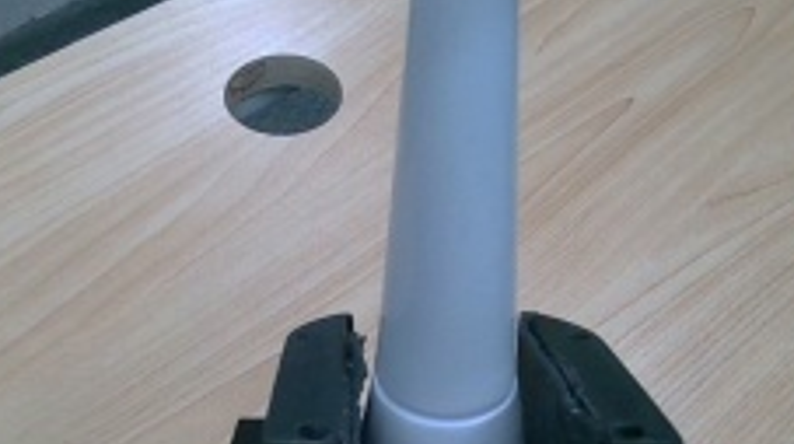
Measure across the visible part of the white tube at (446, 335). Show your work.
Actual size ≈ 1.6 cm
Edge pixels: (379, 335), (512, 335)
Apparent size = 512 - 379 = 133 px
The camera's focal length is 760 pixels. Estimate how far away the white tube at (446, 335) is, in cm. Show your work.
Distance = focal length · actual size / apparent size = 760 · 1.6 / 133 = 9.1 cm
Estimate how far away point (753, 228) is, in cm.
28.8
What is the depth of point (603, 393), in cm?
8.4
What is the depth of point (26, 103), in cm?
31.4
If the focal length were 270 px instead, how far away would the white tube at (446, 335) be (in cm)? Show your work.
Distance = focal length · actual size / apparent size = 270 · 1.6 / 133 = 3.2 cm
